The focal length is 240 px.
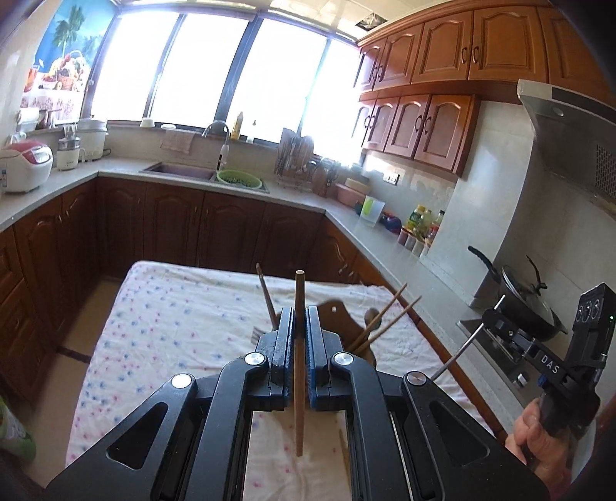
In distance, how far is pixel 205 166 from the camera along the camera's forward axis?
160.3 cm

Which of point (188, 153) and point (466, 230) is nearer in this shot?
point (466, 230)

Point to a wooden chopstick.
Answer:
(298, 362)

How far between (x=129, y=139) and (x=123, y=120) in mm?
257

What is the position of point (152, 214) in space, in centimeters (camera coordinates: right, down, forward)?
(-82.5, -22.4, 117.7)

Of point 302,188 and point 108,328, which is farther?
point 302,188

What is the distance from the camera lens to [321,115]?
71.68 inches

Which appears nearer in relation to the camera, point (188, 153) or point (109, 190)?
point (109, 190)

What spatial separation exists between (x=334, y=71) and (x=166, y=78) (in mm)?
1455

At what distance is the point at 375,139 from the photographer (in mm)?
1458

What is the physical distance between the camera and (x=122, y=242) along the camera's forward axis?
119.4 cm

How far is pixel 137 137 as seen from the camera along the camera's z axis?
4.499 ft

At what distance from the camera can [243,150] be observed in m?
1.631

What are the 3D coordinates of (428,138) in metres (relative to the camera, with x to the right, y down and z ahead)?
(0.686, -0.593, 0.990)

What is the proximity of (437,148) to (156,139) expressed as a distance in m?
1.849

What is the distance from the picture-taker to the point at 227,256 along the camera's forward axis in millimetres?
1421

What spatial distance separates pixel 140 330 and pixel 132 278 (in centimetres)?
16.8

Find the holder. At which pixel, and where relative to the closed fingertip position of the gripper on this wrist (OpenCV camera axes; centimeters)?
[343, 320], offset (6.7, 6.1, 19.3)

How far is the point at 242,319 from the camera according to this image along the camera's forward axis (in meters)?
0.482
